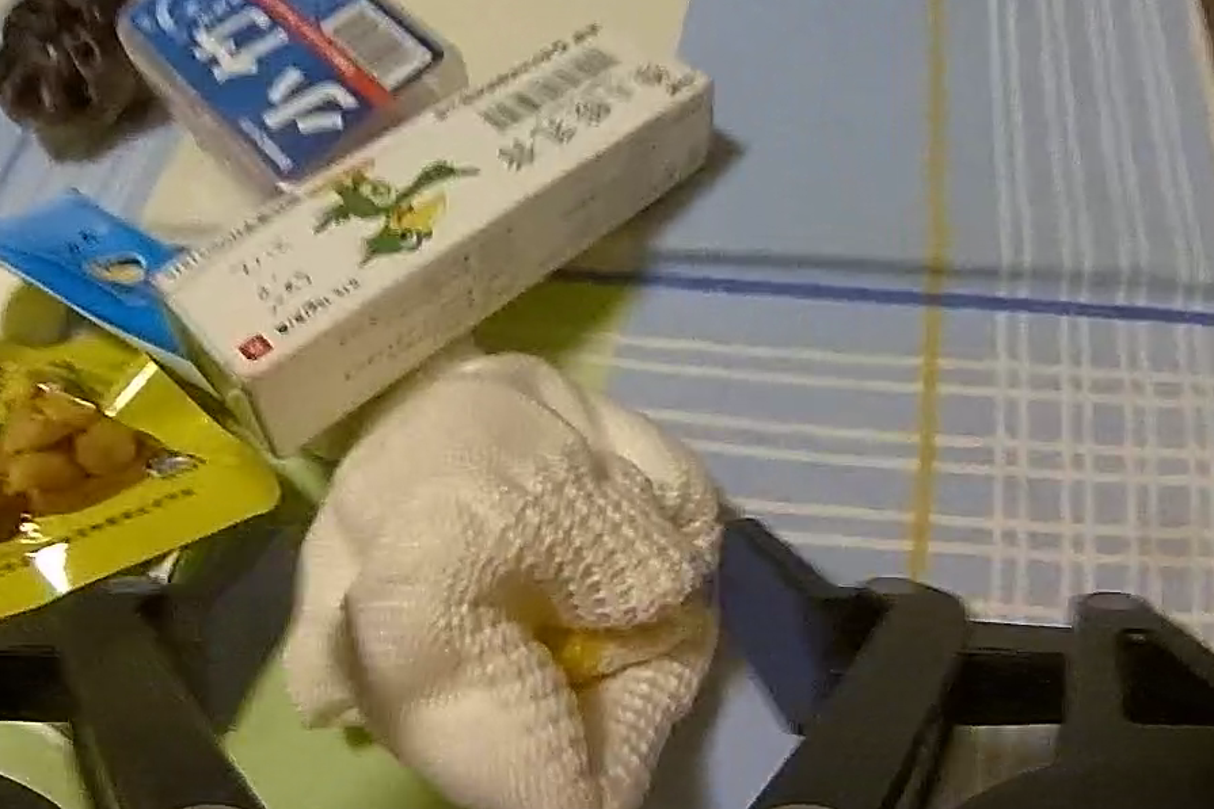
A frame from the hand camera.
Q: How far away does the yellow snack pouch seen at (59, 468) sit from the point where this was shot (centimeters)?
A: It's roughly 19.2cm from the lens.
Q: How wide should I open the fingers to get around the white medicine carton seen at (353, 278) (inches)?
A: It measures about 1.7in.
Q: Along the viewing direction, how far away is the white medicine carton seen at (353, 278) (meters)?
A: 0.190m from the camera.
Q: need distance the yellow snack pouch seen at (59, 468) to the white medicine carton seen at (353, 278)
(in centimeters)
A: approx 7.3cm
